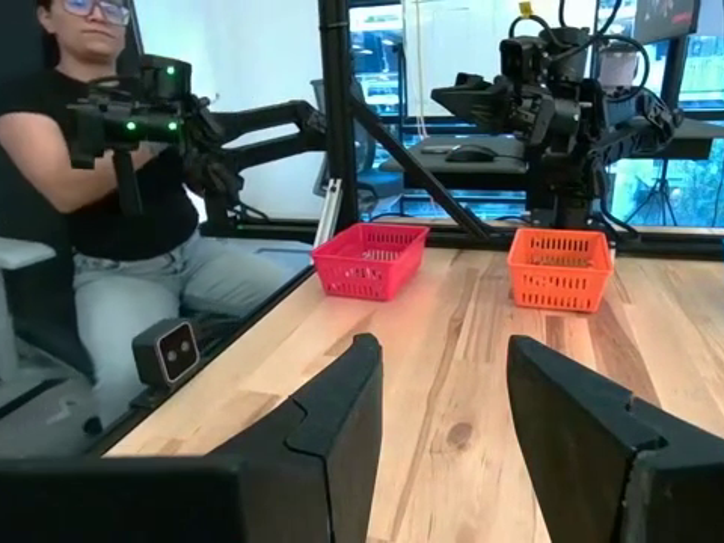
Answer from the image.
Query: Find the distance between pixel column 418, row 448 and the camera.
Result: about 34.9 cm
Query: Is pixel column 510, row 432 nearer to the point the photo was taken from than pixel column 293, row 172? (yes/no)
Result: yes
Query: Which object lies further away from the lens, pixel column 445, row 477 or pixel column 641, row 196?
Result: pixel column 641, row 196
Query: Pixel column 668, row 214 is it farther from camera than pixel column 530, row 303? (yes/no)
Result: yes
Query: Determine the distance from pixel column 418, row 448 to pixel column 530, row 303.
Result: about 26.8 cm
Query: Now find how far pixel column 641, row 196 is from pixel column 510, row 432.
Result: about 304.4 cm
